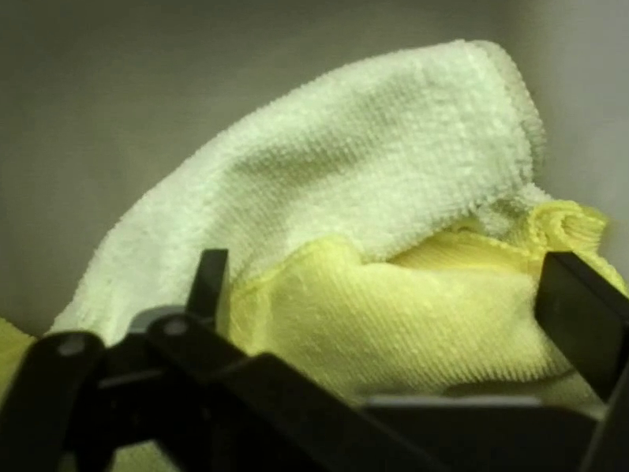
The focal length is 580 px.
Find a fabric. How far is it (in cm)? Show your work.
Location: (398, 145)
Edge pixels: (103, 240), (538, 116)
Size in the image = √((538 − 103)² + (240 − 116)²) = 452 px
True size ≈ 13.6 cm
Depth = focal length × true size ÷ size in the image = 580 × 13.6 ÷ 452 = 17.5 cm
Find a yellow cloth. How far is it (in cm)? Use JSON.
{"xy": [409, 324], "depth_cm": 15.8}
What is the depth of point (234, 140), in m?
0.17
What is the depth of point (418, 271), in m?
0.17
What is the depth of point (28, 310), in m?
0.23
